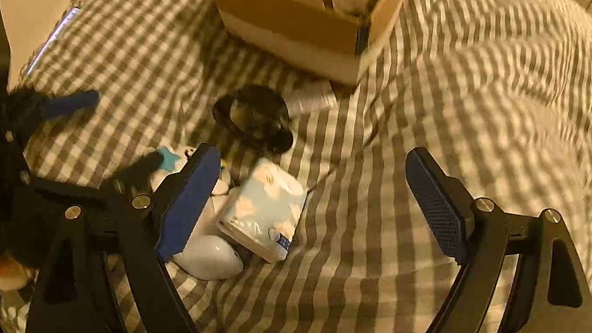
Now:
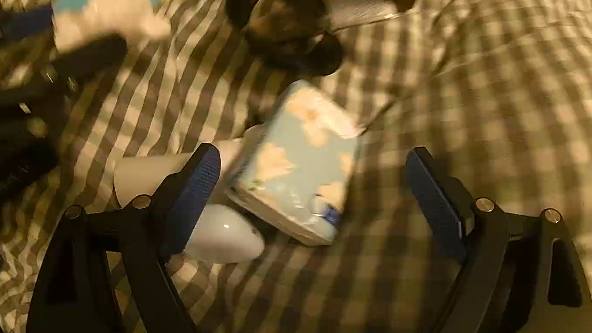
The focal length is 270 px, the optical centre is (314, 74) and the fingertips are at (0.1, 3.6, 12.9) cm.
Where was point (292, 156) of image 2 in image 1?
[256, 204]
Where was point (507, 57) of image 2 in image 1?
[411, 134]
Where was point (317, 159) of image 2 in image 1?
[273, 206]
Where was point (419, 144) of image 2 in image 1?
[341, 198]
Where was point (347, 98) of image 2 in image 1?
[300, 168]
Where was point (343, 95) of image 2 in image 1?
[297, 166]
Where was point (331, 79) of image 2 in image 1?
[288, 154]
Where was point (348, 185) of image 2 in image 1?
[296, 224]
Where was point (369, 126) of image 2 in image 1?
[314, 186]
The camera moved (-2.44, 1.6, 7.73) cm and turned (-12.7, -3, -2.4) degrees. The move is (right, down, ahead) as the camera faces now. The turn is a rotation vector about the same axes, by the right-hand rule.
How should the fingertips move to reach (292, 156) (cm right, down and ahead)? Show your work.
Match in image 1: (256, 204)
Lens distortion: too large to triangulate
Depth by eye ~ 11.2 cm
Right of the camera = (x - centre x) * depth / focal length = (292 - 314) * 11.2 / 270 = -0.9 cm
Down from the camera = (y - centre y) * depth / focal length = (156 - 74) * 11.2 / 270 = 3.4 cm
From the fingertips = (right, down, depth) - fingertips = (-0.9, 3.4, 11.2) - (0.1, 3.6, 12.9) = (-1.0, -0.2, -1.7) cm
Between the fingers? yes
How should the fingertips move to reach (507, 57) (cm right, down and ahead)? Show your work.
Match in image 1: (411, 134)
Lens distortion: too large to triangulate
Depth by eye ~ 12.5 cm
Right of the camera ~ 11.1 cm
Down from the camera ~ -1.0 cm
From the fingertips = (right, down, depth) - fingertips = (11.1, -1.0, 12.5) - (0.1, 3.6, 12.9) = (11.0, -4.6, -0.4) cm
Between the fingers? no
